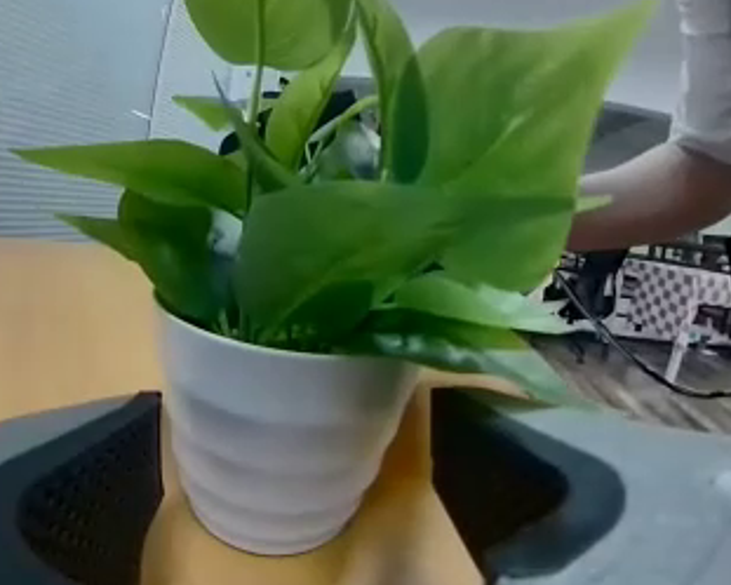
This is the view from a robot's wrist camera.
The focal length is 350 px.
<question>How far away from the viewer does the spot at pixel [144, 3] sit?</question>
<answer>80.4 centimetres</answer>
<question>Using depth, how far is the flower pot at [273, 442] from the spot at pixel [515, 12]?</question>
<answer>336.3 centimetres</answer>
<question>Which object, the spot at pixel [83, 52] or the spot at pixel [203, 393], has more distance to the camera?</question>
<answer>the spot at pixel [83, 52]</answer>
<question>Quick one: depth of the spot at pixel [208, 414]?</question>
<answer>9.7 centimetres</answer>
<question>How far does the flower pot at [273, 442] lie from the point of view of this shot?</question>
<answer>9.7 centimetres</answer>
<question>How far does the spot at pixel [83, 52] sit from the spot at pixel [144, 3]?</question>
<answer>34.1 centimetres</answer>
<question>ok so the spot at pixel [193, 36] and the spot at pixel [327, 24], which one is further away from the camera in this shot</question>
<answer>the spot at pixel [193, 36]</answer>
<question>Estimate depth: the spot at pixel [515, 12].</question>
<answer>225.8 centimetres</answer>
